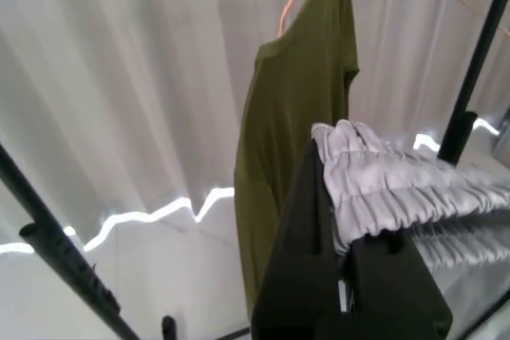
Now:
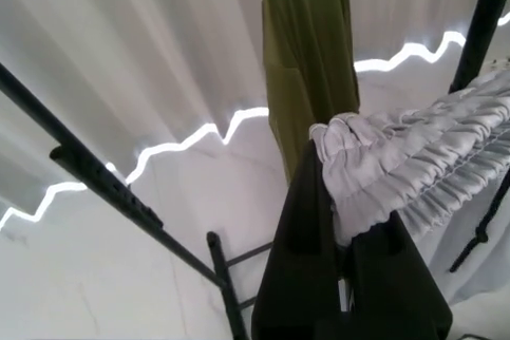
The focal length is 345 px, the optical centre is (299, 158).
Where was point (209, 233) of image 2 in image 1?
[165, 318]
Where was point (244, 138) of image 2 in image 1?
[217, 218]
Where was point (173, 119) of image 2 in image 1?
[147, 189]
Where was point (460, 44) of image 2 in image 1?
[432, 147]
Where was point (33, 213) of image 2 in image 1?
out of view
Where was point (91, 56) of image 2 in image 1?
[78, 121]
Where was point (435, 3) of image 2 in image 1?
[409, 110]
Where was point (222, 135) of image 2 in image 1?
[195, 212]
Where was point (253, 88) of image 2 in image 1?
[233, 167]
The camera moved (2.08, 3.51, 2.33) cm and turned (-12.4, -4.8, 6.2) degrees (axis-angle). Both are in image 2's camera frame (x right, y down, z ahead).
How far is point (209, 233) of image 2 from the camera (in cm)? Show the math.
Same point in image 1: (165, 318)
Lens distortion: small
Corrected for the turn = (165, 318) rotated by (12.4, 4.8, -6.2) degrees = (218, 242)
Shift in x = 218 − 209 = 9 px, too small to triangulate
Depth ≈ 115.4 cm
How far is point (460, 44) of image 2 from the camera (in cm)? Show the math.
Same point in image 1: (432, 147)
Lens distortion: small
Corrected for the turn = (432, 147) rotated by (12.4, 4.8, -6.2) degrees = (466, 51)
Shift in y = 51 − 44 = 7 px, too small to triangulate
Depth ≈ 156.7 cm
